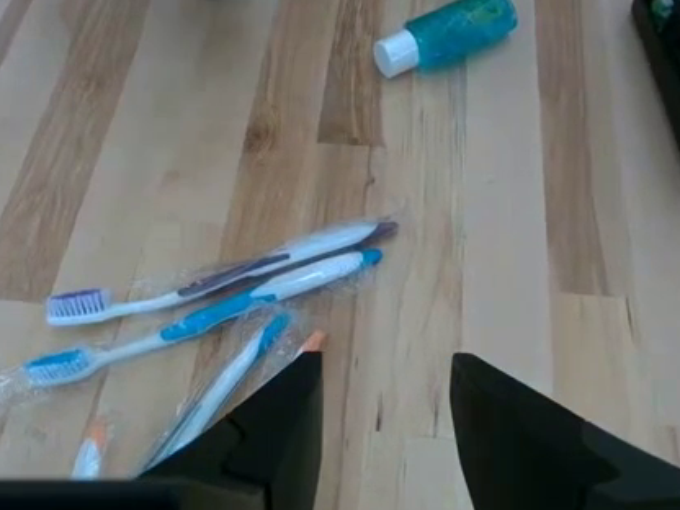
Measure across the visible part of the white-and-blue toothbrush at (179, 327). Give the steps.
Physical size ≈ 18.6 cm
Endpoints: (26, 380), (382, 257)
Apparent size = √((382 − 26)² + (380 − 257)²) = 377 px
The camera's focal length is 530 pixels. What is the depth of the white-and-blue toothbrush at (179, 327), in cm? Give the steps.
Distance from the camera = focal length × physical size / apparent size = 530 × 18.6 / 377 = 26.1 cm
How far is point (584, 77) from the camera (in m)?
0.327
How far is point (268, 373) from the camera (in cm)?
26.0
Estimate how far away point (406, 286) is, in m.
0.277
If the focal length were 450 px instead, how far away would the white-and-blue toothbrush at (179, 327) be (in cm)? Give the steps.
Distance from the camera = focal length × physical size / apparent size = 450 × 18.6 / 377 = 22.2 cm
